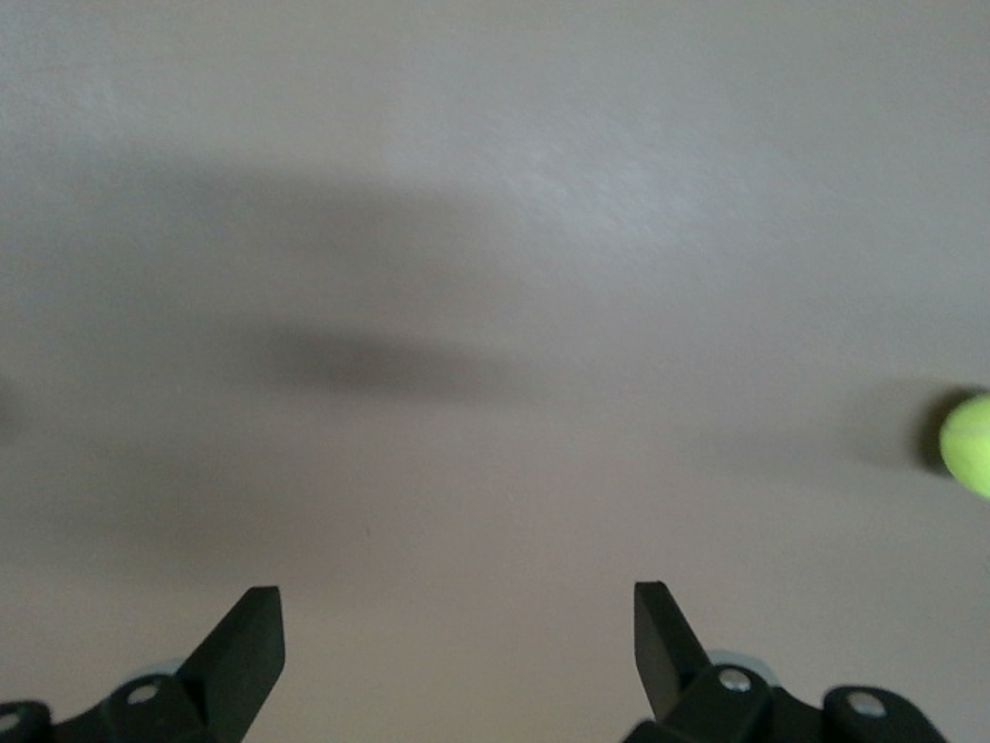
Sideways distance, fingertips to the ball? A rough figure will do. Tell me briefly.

Close to 12 inches right.

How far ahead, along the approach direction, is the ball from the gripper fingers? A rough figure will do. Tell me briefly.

Approximately 8 inches.

